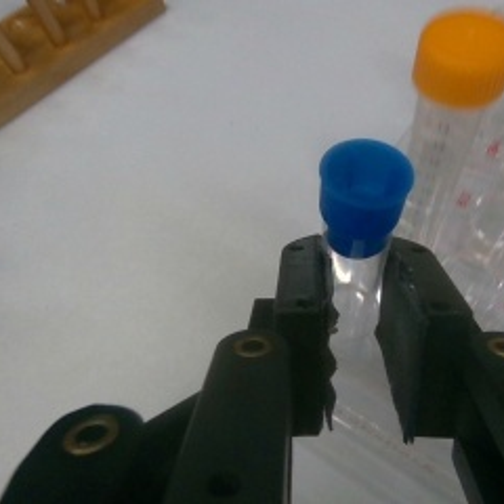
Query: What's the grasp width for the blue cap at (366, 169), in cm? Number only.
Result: 1.2
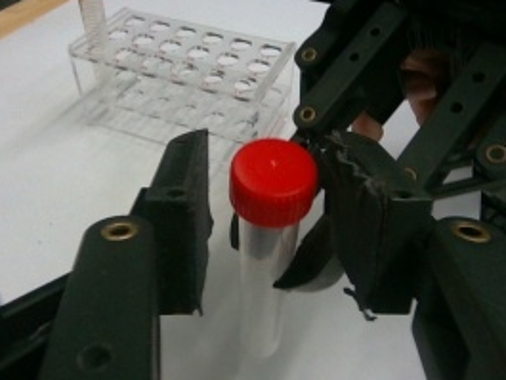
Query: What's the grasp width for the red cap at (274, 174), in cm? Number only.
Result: 2.0
